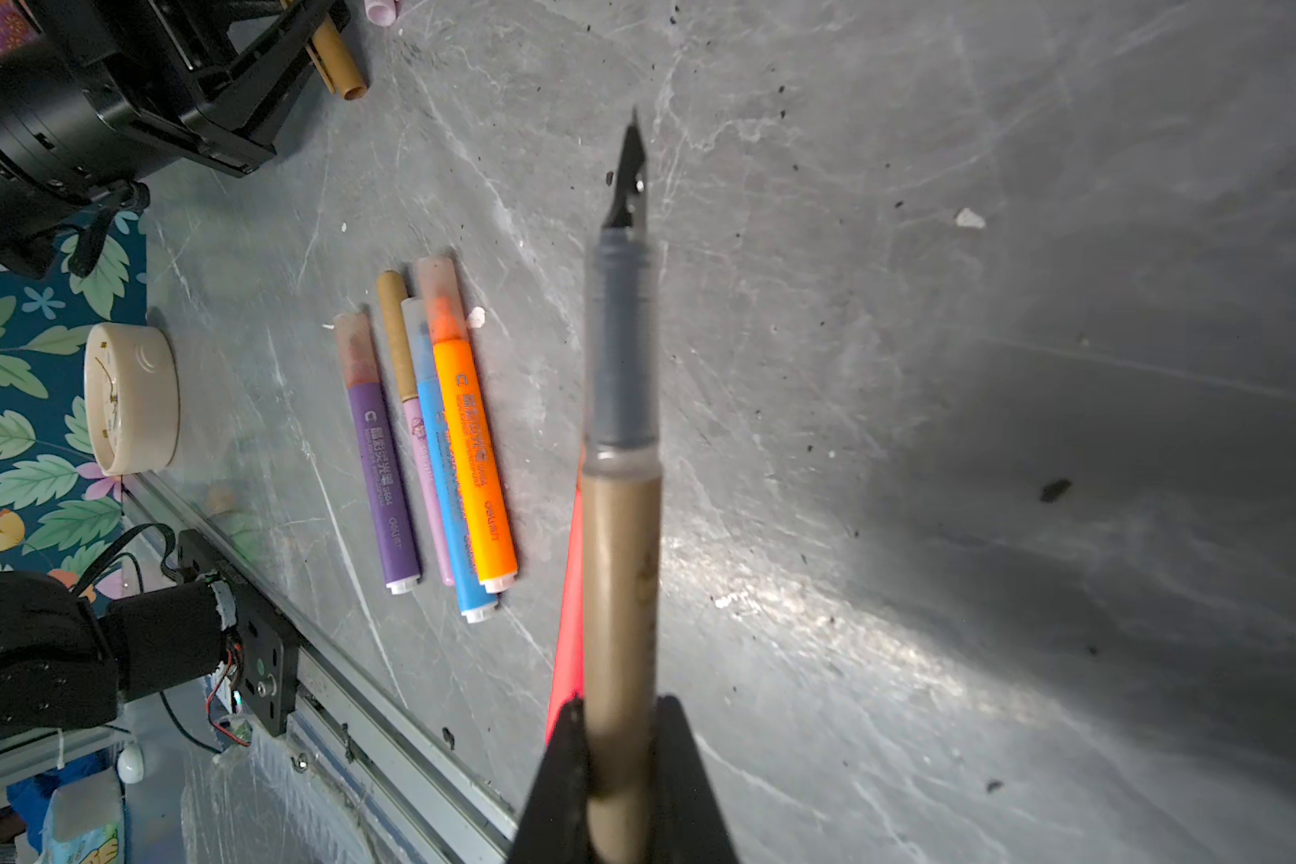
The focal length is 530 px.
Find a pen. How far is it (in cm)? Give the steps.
Pixel: (353, 326)
Edge pixels: (349, 313), (405, 592)
Apparent span = √((405 - 349)² + (592 - 313)²) = 285 px
True span ≈ 13.4 cm
Distance = focal length · true span / apparent span = 530 · 13.4 / 285 = 24.9 cm
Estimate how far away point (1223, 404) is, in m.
0.102
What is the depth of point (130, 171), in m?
0.252
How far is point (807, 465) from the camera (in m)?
0.149
